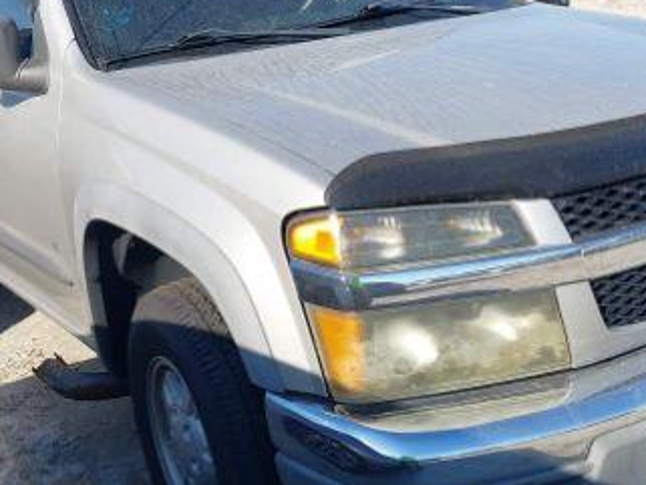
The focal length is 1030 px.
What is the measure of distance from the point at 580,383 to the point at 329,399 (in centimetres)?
49

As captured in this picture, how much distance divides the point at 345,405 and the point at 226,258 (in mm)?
397

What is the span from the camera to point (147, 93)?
8.46 feet

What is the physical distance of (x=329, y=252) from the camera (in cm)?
196

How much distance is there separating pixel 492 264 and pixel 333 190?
33cm

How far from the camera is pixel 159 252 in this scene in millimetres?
2690

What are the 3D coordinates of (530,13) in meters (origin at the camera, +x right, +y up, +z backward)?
(0.66, 0.73, -3.22)

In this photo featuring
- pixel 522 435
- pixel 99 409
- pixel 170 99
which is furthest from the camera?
pixel 99 409

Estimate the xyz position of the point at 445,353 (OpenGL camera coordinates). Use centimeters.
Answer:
(24, -21, -199)

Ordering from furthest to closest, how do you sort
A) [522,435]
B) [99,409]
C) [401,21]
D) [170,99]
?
[99,409] > [401,21] > [170,99] > [522,435]

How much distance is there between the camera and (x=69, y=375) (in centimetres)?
313

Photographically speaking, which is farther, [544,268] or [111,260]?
[111,260]

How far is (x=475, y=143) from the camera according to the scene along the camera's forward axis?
6.59 ft

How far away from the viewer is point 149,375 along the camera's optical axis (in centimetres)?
268

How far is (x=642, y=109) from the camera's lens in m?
2.17

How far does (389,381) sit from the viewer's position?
1997 mm

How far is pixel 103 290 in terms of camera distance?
292cm

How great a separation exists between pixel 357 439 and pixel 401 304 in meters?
0.27

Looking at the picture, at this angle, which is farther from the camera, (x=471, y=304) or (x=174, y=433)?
(x=174, y=433)

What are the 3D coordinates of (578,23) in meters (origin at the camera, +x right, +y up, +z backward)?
(0.76, 0.66, -3.04)

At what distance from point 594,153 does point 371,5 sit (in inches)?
53.7

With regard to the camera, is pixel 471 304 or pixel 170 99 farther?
pixel 170 99

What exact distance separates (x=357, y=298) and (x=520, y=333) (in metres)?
0.33
